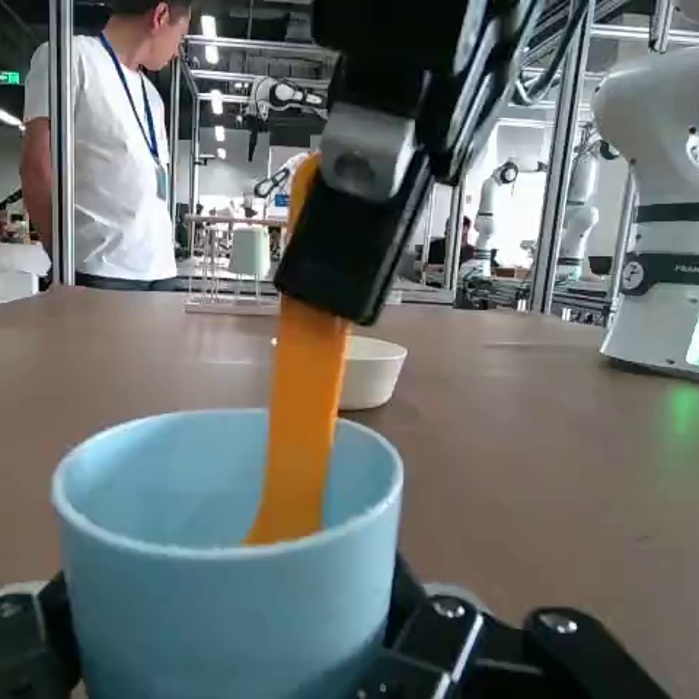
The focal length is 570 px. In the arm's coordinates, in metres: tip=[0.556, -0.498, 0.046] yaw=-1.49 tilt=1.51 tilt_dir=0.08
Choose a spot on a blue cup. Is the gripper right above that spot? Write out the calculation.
Blue cup: pixel (224, 610)
Going straight down, the gripper lands at: (247, 540)
Gap right in the image: about 0.001 m
Gap up in the image: about -0.067 m
Image right, in the arm's axes = (cos(yaw), sin(yaw)) = (cos(-1.49), sin(-1.49)) = (0.081, -0.997)
Image up, in the arm's axes = (-sin(yaw), cos(yaw)) = (0.997, 0.081)
Move = gap right * image right + gap up * image up = 0.001 * (0.081, -0.997) + (-0.067) * (0.997, 0.081) = (-0.067, -0.006) m
New position = tip + move = (0.556, -0.498) + (-0.067, -0.006) = (0.489, -0.504) m
Distance to move = sqrt((-0.067)^2 + (-0.006)^2) = 0.067 m
Lined up (within 0.02 m)? 0.067 >= 0.02, so no
